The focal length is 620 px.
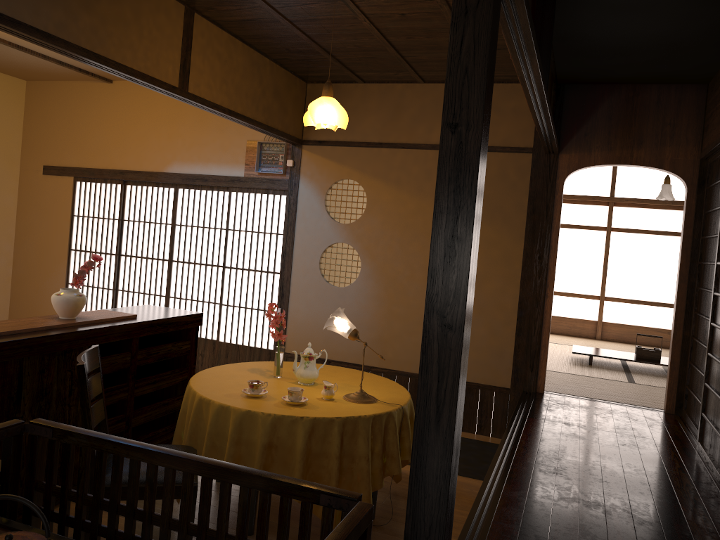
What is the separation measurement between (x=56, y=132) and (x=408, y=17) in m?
4.76

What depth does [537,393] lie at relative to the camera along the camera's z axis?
521 centimetres

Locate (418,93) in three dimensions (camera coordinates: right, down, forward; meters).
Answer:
(0.53, -1.43, 5.60)

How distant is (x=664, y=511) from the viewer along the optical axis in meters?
2.95

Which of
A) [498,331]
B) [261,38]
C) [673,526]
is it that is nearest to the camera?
[673,526]

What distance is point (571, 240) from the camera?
13.1 metres

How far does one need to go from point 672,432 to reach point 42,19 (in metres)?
4.66

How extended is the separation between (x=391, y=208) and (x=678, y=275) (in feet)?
7.92

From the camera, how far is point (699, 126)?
484 cm

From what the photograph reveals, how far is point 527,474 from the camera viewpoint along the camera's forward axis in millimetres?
3275

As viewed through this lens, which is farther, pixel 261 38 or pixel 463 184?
pixel 261 38

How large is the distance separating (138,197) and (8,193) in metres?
2.15

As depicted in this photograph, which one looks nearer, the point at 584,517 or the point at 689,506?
the point at 584,517

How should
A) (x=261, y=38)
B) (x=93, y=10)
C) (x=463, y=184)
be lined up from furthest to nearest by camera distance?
(x=261, y=38) → (x=93, y=10) → (x=463, y=184)

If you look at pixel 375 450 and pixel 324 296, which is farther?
pixel 324 296

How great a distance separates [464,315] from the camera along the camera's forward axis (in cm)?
155

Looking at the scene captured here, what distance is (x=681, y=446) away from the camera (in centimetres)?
403

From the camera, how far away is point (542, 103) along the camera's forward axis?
3.47 metres

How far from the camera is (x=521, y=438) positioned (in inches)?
154

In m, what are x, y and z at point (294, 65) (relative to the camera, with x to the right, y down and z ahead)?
(-0.57, -1.62, 5.42)

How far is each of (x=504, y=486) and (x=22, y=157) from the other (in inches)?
257

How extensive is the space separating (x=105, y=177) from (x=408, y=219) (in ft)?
11.2

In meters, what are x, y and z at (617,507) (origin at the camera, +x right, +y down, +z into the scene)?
(1.22, 1.21, 2.95)
